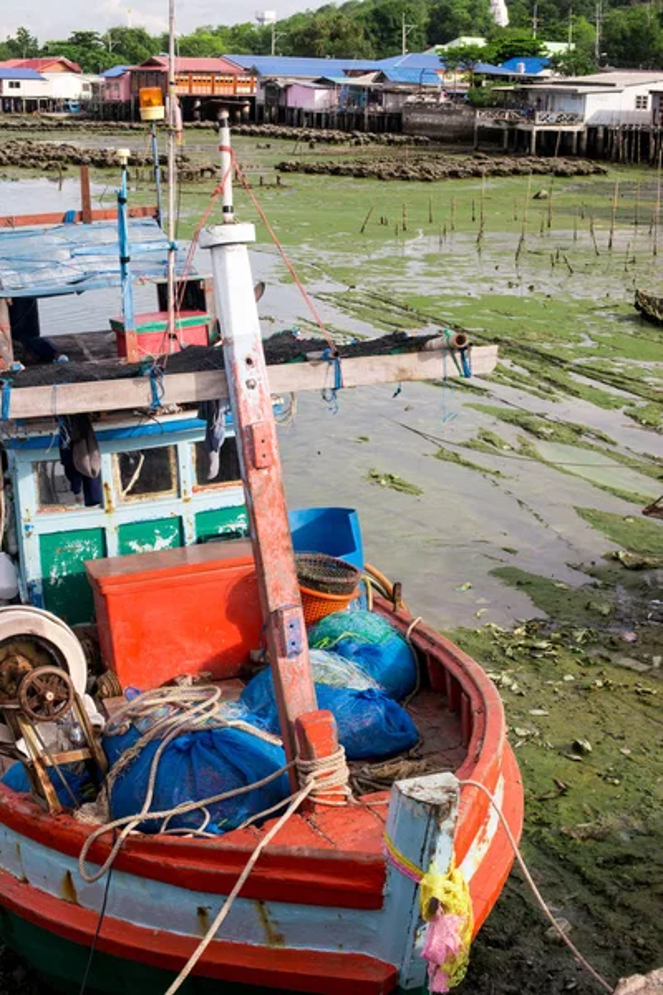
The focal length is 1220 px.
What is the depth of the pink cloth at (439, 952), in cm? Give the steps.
Endpoints: (439, 909), (436, 994)
Real span ≈ 37.6 cm
Span in pixels = √((439 − 436)² + (994 − 909)²) = 85 px
Distance from the camera = focal length × real span / span in pixels = 1220 × 37.6 / 85 = 539.7 cm
